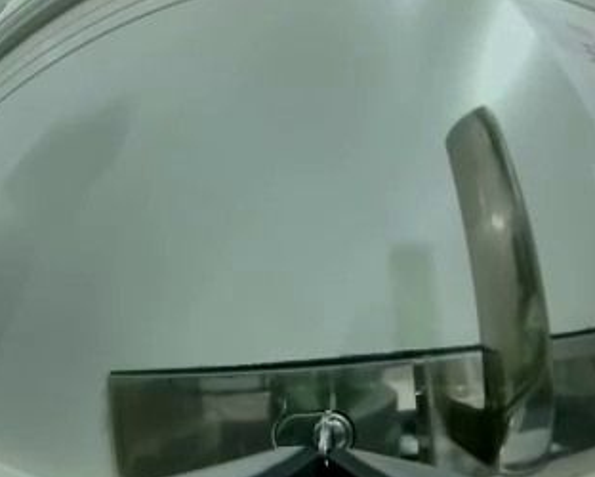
From the camera, how far is the plate seen at (191,407)? Answer in a sentence. -> I'd estimate 13.1 centimeters.
What is the depth value of the handle seen at (496,292)? Answer in a sentence. -> The depth is 8.0 centimeters.
Is point (159,195) or is point (367,281) the farther one from the camera? Tell me briefly. -> Probably point (159,195).
As seen in the photo, which lies farther from the camera: point (542,374) or point (410,128)? Tell me briefly. -> Point (410,128).
Let me know the depth of point (340,327). Tell me briefly. -> Approximately 13.7 centimeters.
